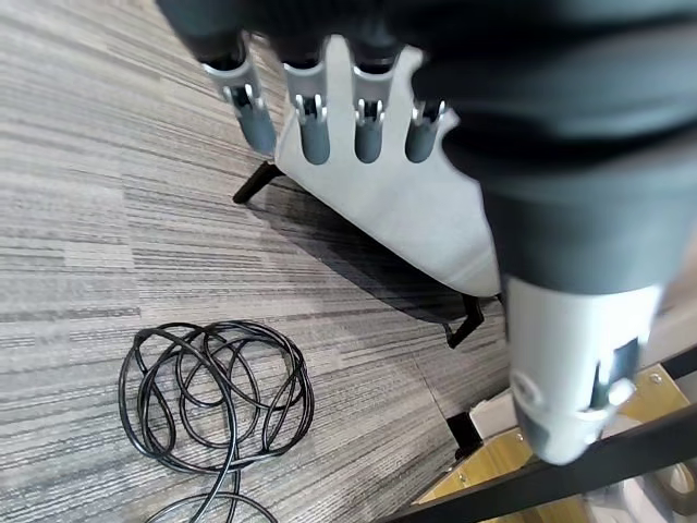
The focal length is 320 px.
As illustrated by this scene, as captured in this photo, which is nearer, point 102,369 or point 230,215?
point 102,369

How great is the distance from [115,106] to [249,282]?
1.275 ft

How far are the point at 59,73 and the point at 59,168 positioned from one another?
225mm

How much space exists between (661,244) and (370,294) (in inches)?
23.84

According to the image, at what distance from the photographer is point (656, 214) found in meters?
0.05

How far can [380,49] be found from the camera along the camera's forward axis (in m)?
0.08

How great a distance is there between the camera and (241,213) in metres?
0.58

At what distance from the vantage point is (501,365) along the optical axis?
2.593 feet

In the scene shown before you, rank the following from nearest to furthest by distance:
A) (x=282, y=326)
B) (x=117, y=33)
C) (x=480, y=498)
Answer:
(x=480, y=498)
(x=282, y=326)
(x=117, y=33)

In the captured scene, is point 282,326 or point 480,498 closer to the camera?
point 480,498

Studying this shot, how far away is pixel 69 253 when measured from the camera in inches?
14.62

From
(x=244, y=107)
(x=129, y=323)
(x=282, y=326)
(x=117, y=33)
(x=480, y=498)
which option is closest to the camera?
(x=244, y=107)

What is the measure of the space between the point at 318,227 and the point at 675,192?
0.66m

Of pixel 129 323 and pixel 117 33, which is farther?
pixel 117 33

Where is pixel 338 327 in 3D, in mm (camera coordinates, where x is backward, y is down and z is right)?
(-544, 113, -29)

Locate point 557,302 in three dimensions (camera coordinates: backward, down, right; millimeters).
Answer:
(-60, 8, 37)

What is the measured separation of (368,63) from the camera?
0.09 m

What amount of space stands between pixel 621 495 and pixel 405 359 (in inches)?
15.46

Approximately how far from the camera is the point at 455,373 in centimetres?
66.0

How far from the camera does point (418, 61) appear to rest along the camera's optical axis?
0.38 meters

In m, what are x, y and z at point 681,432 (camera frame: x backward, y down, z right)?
(-0.182, 0.098, 0.184)

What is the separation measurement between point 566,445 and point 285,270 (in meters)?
0.49

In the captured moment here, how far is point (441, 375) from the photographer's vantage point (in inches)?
24.67
